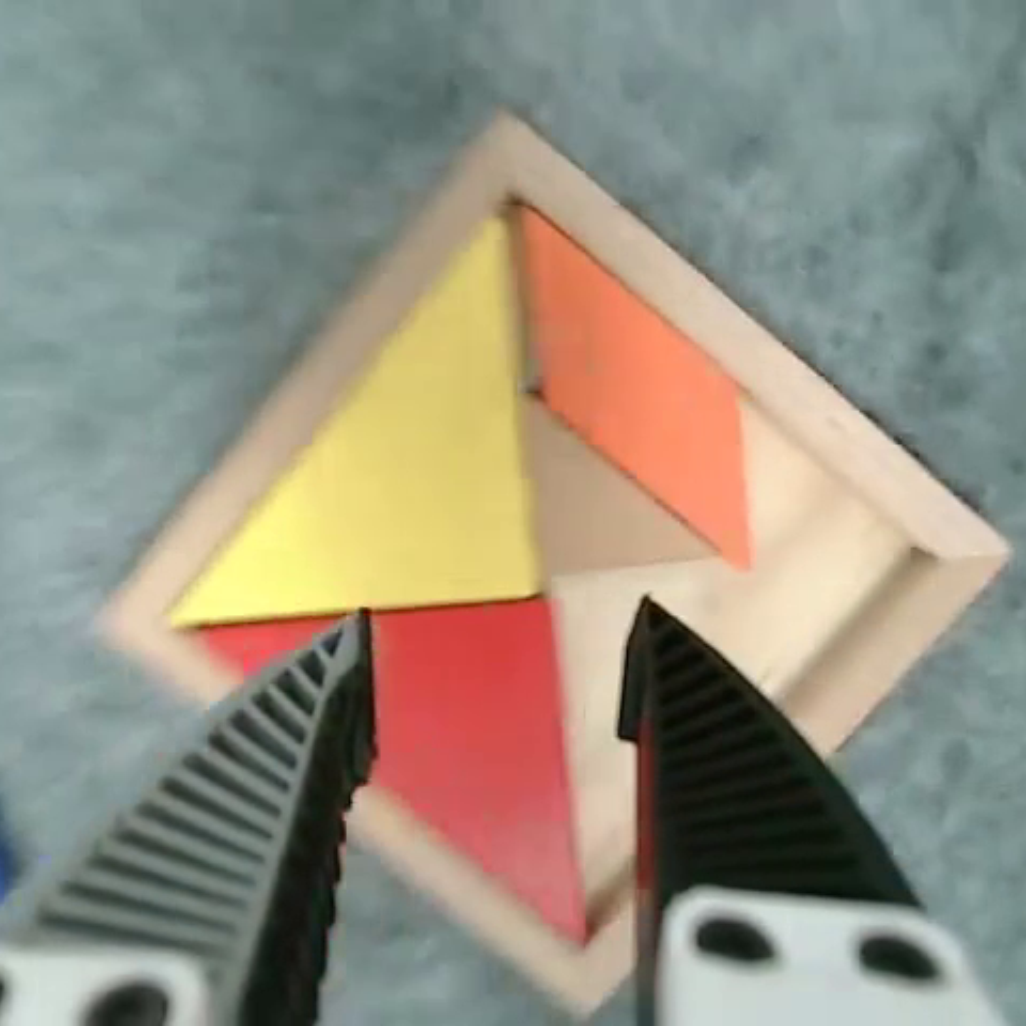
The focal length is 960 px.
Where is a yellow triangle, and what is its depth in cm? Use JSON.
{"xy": [409, 482], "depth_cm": 17.8}
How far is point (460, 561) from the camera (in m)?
0.180
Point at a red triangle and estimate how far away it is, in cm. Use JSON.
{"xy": [473, 738], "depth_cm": 18.4}
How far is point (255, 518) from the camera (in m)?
0.180
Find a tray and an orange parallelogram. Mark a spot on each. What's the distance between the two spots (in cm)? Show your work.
Tray: pixel (828, 580), depth: about 18.4 cm
Orange parallelogram: pixel (640, 375), depth: about 17.5 cm
Offset in the image plane: about 5.3 cm
Depth offset = 18.4 - 17.5 = 0.9 cm
Total distance = sqrt(offset in the image plane^2 + depth offset^2) = sqrt(5.3^2 + 0.9^2) = 5.4 cm
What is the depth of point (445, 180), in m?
0.180
